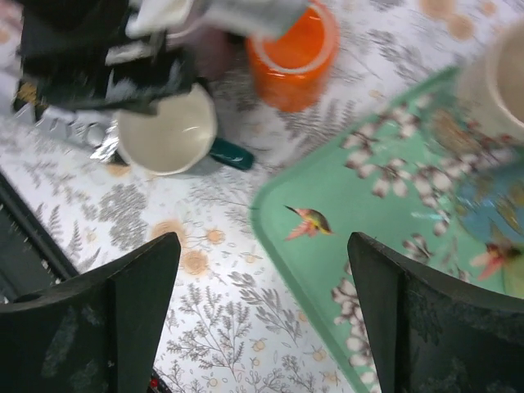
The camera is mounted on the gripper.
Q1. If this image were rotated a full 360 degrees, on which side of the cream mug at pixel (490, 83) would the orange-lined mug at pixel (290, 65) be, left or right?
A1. Left

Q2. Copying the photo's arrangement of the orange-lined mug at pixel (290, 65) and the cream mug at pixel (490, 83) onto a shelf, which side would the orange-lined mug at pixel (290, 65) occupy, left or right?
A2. Left

